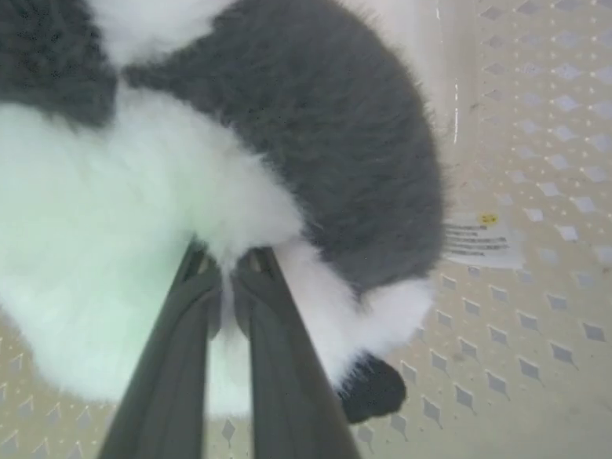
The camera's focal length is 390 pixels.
Operator: What's farther from the viewpoint: the paper label seen at (480, 242) or point (582, 259)?
Robot: the paper label seen at (480, 242)
Operator: What's farther from the viewpoint: point (454, 34) or point (15, 402)?
Robot: point (454, 34)
Operator: What's farther from the viewpoint: point (537, 371) or point (600, 457)?
Robot: point (537, 371)
Operator: What depth would a depth sensor at the camera report for point (56, 429)? Report lengths in inches. Spell it out.
Robot: six inches
Operator: Guess how far point (556, 348) is from the lens. Report lengths in inches. Spell it out.
Robot: six inches
Operator: What distance separates the paper label seen at (480, 242) from point (56, 429)? Report lengths in inches. Spell it out.
Robot: eight inches
Operator: Find the real distance, not the image one, between point (454, 34) and point (556, 348). Report lengths in inches. Spell it out.
Robot: six inches
